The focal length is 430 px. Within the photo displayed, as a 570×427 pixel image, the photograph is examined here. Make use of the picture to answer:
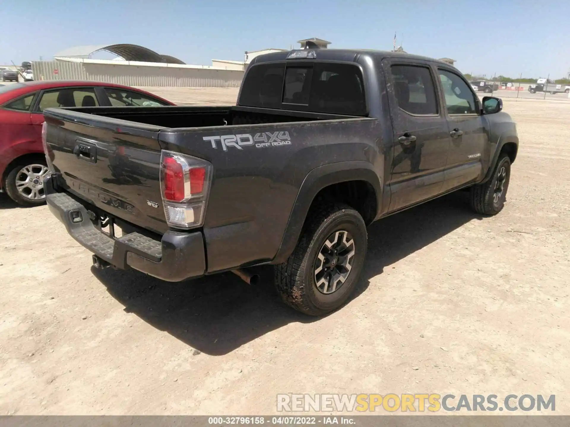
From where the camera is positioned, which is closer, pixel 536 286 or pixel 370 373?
pixel 370 373

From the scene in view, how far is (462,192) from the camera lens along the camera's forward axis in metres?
7.06

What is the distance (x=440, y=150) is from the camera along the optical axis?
14.2 feet

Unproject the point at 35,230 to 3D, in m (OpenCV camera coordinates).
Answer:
(-2.90, 0.20, 5.05)

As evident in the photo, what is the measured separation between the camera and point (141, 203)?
106 inches

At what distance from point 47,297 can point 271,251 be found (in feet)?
6.73

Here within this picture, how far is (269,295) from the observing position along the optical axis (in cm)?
384

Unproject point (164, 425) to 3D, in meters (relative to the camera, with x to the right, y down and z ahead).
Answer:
(-0.66, 1.17, 2.39)

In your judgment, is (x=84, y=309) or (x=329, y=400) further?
(x=84, y=309)

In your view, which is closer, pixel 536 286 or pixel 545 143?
pixel 536 286

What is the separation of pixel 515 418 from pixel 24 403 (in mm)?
2836

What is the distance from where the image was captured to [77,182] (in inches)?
130

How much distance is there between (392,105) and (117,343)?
2.88 meters

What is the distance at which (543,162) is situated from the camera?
9.95 m

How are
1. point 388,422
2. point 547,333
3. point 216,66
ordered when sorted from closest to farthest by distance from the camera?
1. point 388,422
2. point 547,333
3. point 216,66

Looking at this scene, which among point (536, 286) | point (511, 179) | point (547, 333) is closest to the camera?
point (547, 333)

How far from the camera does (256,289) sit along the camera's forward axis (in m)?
3.93

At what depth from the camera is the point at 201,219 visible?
2498 millimetres

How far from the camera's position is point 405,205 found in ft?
13.7

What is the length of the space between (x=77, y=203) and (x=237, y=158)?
1.54 metres

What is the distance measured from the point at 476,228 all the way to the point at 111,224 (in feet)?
14.6

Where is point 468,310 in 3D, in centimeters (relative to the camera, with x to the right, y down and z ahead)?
(153, 81, 362)

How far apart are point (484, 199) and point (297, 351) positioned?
3961mm
